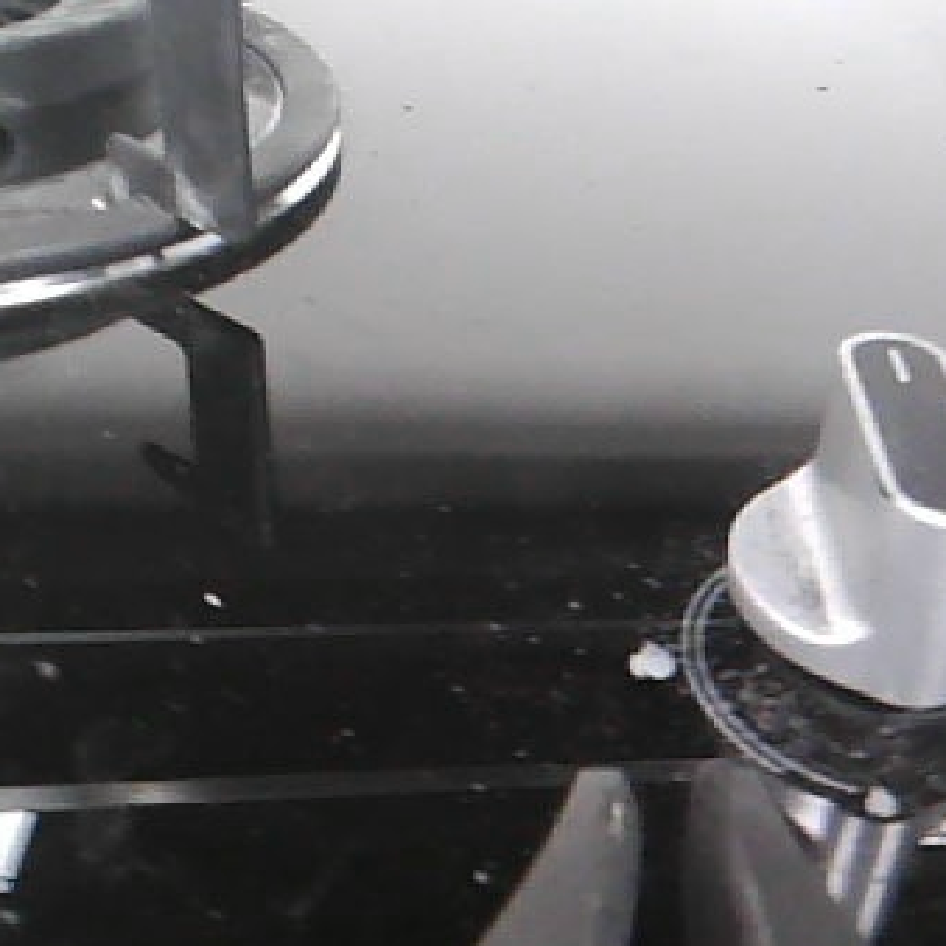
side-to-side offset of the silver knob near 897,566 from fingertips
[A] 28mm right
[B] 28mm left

A

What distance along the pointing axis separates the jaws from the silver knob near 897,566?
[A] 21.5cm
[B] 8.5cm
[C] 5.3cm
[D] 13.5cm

C

